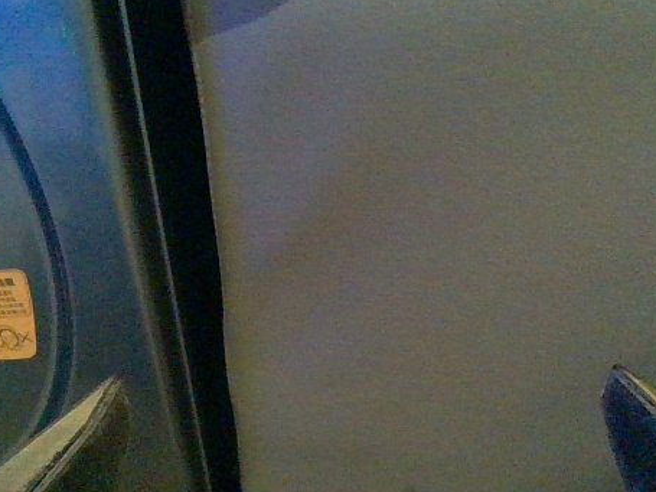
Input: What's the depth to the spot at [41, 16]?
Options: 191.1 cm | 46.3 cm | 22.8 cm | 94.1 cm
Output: 22.8 cm
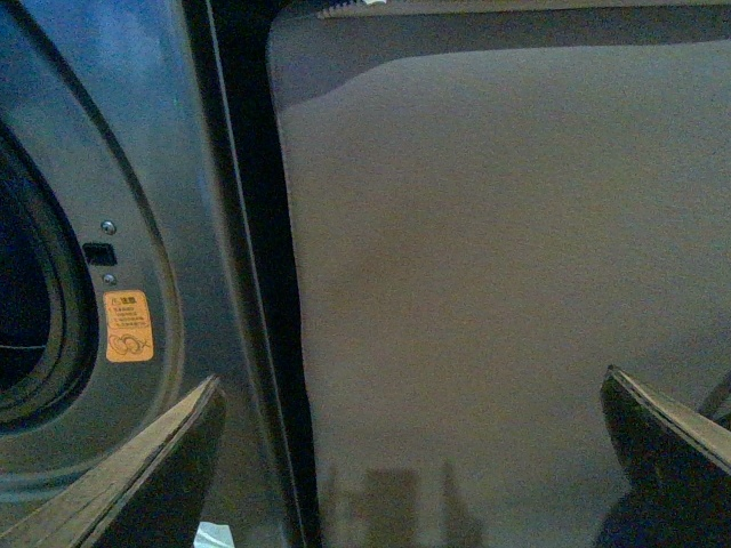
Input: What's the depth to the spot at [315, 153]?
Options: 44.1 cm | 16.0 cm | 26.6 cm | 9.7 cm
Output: 26.6 cm
